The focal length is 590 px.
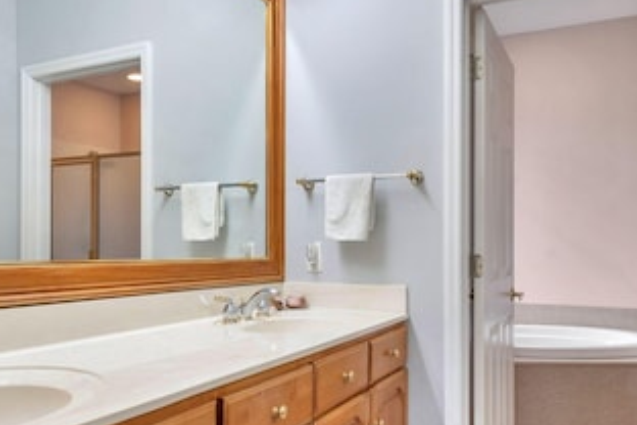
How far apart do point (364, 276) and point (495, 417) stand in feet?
2.47

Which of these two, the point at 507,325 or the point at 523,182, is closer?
the point at 507,325

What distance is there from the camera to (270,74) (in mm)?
2282

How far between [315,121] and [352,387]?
1.04 m

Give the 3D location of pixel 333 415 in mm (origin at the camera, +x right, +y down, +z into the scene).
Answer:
(40, 530, 1475)

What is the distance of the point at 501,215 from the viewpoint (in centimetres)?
234

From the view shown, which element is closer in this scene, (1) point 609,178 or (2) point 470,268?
(2) point 470,268

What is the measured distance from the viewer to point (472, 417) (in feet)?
6.48

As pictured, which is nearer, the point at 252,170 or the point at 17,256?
the point at 17,256

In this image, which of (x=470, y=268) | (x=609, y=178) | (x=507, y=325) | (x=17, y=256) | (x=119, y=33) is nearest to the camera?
(x=17, y=256)

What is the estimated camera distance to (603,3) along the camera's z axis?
3518mm

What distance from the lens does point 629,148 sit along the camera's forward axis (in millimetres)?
3710

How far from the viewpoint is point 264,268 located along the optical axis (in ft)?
7.13

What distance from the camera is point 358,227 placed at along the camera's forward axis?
203 cm

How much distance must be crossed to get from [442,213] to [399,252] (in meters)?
0.20

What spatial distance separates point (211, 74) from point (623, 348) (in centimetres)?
232

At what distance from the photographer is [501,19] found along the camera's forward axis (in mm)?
3761

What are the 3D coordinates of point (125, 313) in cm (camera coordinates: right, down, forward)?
(-52, 28, 159)

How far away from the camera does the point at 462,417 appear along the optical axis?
6.29 feet

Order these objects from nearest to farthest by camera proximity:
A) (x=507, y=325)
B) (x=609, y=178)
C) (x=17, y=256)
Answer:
(x=17, y=256) → (x=507, y=325) → (x=609, y=178)

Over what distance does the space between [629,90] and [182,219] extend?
3.09 metres

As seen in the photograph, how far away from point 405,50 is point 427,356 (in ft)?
3.47

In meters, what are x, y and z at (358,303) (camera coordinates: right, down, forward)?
(0.14, 0.33, 2.10)
